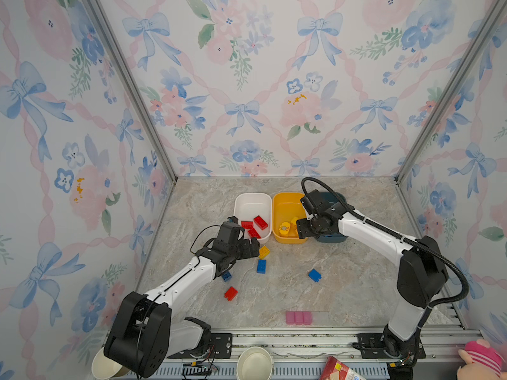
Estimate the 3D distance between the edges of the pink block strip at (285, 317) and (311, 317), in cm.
9.1
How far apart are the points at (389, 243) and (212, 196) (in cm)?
85.0
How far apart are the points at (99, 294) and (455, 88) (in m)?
1.41
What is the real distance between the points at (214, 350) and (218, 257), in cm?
34.2
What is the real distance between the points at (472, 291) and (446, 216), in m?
0.28
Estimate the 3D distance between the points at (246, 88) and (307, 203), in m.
0.53
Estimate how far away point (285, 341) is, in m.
0.77
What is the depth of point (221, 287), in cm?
87.6
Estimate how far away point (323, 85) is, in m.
0.91
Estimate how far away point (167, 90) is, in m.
0.91
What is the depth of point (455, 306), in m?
0.88
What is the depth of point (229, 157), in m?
1.17
